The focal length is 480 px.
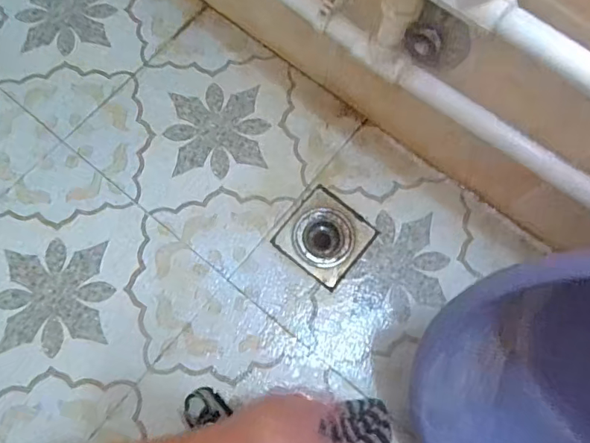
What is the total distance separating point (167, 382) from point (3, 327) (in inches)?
8.16

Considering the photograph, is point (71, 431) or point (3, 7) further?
point (3, 7)

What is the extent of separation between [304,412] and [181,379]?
0.212 metres

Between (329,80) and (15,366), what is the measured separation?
0.535 m

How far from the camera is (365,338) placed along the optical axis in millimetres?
584

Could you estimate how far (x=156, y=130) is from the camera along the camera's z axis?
640 millimetres

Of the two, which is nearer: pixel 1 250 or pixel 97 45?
pixel 1 250

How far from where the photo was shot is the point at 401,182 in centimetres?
64.8

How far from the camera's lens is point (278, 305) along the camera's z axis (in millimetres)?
589

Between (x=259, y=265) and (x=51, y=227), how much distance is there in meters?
0.269

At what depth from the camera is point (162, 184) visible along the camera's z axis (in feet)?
2.040

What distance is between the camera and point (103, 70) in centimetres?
65.9

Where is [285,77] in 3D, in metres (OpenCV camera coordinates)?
(-0.013, -0.204, 0.677)

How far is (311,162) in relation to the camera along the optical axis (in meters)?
0.644

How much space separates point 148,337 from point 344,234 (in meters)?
0.276

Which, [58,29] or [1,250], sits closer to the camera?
[1,250]

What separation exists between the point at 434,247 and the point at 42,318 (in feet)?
1.618

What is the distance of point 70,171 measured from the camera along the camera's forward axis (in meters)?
0.609

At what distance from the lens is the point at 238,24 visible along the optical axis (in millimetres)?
687

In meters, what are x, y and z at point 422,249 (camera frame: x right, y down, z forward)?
(0.163, 0.036, 0.620)

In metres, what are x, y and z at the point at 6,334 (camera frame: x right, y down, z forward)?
(-0.342, 0.134, 0.549)

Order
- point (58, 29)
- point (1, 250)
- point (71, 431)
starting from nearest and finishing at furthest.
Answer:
point (71, 431) → point (1, 250) → point (58, 29)

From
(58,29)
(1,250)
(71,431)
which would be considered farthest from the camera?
(58,29)
